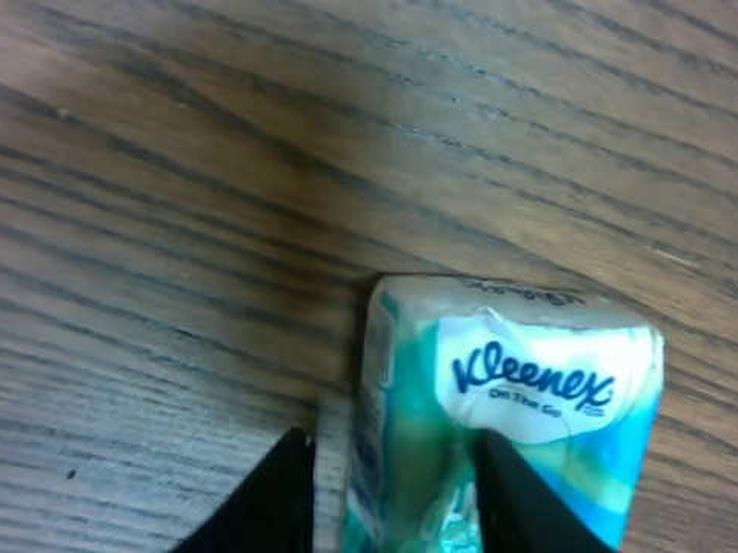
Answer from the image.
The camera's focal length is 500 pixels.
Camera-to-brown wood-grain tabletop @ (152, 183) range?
9.2 cm

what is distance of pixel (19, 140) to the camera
8.8 cm

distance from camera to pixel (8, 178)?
8.9 cm

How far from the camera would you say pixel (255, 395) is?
10.3 cm

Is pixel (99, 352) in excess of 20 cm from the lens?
nope

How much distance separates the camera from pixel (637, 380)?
8.7 cm

